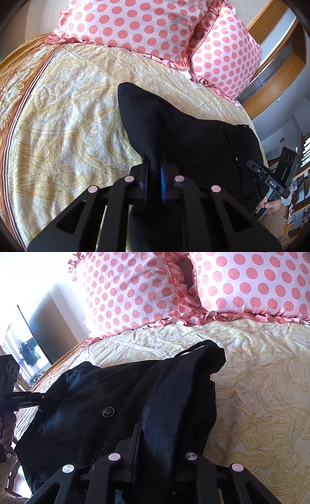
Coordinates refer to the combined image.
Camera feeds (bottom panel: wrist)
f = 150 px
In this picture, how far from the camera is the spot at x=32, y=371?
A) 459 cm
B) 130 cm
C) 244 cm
C
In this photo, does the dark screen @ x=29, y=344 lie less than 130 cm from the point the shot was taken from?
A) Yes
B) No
B
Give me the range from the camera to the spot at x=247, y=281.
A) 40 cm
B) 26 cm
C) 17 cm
B
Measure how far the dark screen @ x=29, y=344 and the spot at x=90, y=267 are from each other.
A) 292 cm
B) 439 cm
A
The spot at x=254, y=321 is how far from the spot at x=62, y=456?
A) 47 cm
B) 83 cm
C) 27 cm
A
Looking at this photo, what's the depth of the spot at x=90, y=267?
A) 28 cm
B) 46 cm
B
